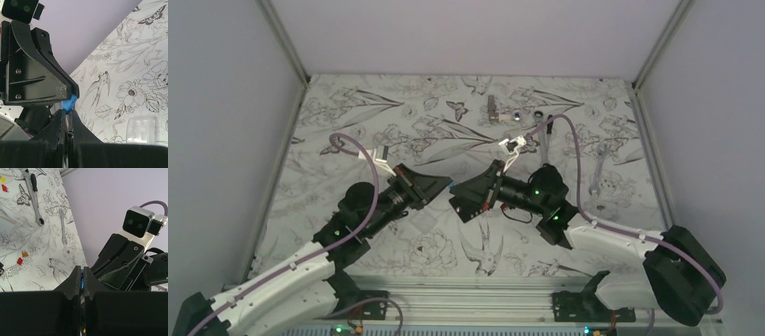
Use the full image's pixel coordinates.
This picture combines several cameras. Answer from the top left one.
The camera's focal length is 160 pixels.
The small blue fuse at pixel x=69, y=104 lies roughly 1.5 centimetres from the fingertips.
